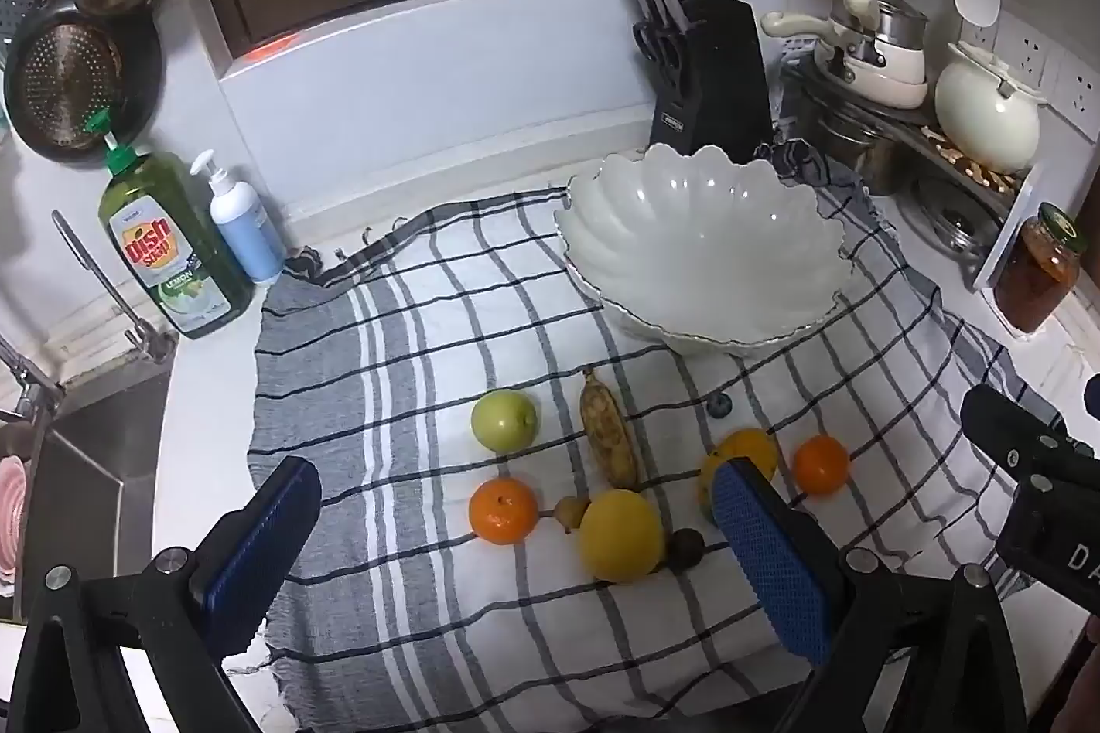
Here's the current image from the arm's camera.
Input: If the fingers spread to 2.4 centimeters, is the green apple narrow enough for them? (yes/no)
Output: No
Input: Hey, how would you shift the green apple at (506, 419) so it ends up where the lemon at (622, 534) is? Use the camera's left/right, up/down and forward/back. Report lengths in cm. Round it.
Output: Right by 7 centimeters, down by 6 centimeters, back by 7 centimeters
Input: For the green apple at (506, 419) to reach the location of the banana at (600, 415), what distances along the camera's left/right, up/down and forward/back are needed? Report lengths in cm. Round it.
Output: Right by 7 centimeters, up by 0 centimeters, forward by 1 centimeter
